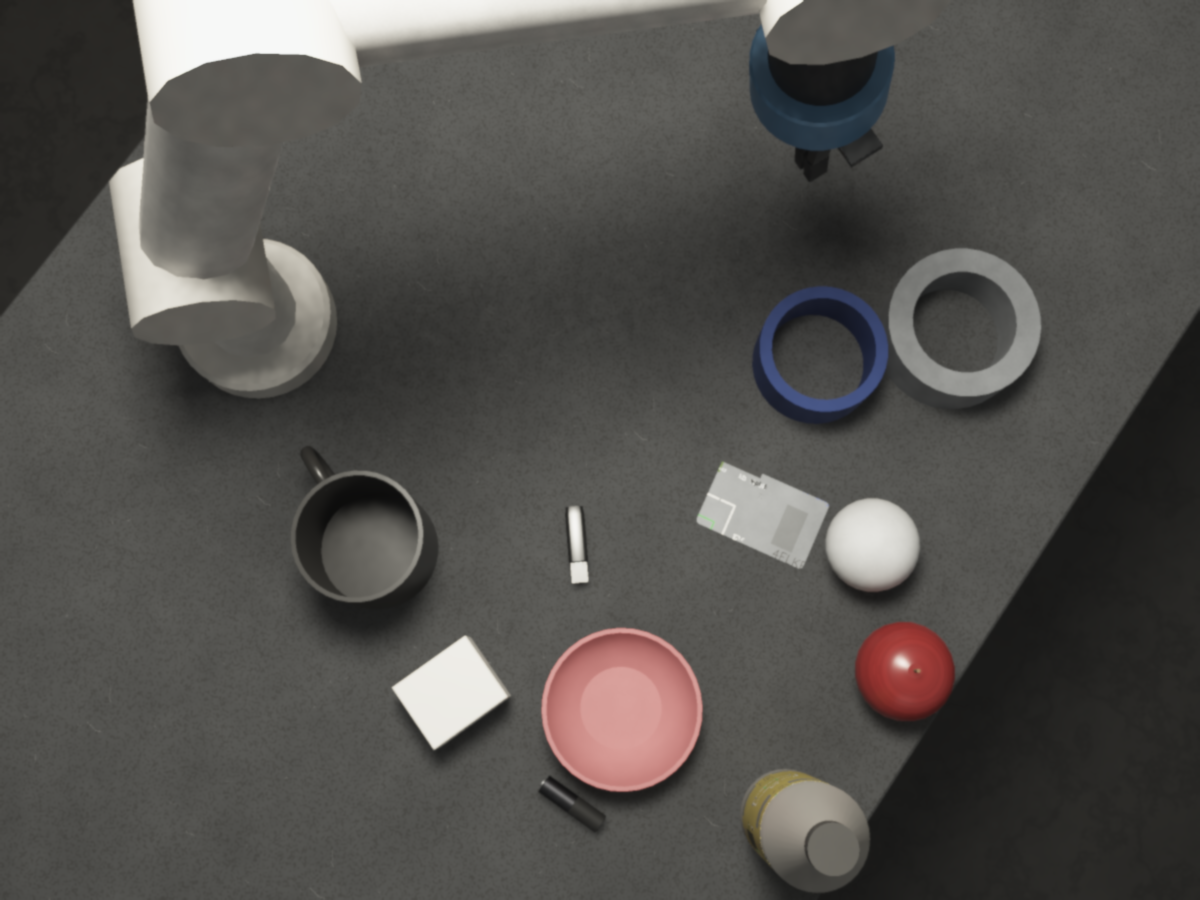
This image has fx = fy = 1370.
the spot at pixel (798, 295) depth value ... 100.2 centimetres.
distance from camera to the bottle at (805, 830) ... 81.9 centimetres.
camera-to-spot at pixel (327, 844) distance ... 98.3 centimetres.
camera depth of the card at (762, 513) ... 102.3 centimetres.
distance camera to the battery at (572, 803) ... 97.5 centimetres.
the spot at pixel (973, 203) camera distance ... 106.5 centimetres.
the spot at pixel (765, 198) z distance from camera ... 106.5 centimetres.
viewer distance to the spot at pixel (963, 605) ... 101.4 centimetres.
